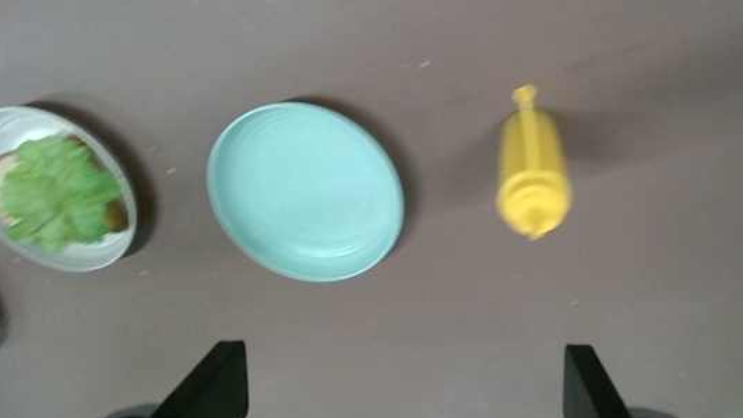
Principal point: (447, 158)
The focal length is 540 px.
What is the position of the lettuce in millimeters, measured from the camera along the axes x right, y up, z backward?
(-422, -36, -579)
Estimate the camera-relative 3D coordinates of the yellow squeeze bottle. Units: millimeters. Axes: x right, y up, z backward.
(59, -21, -362)
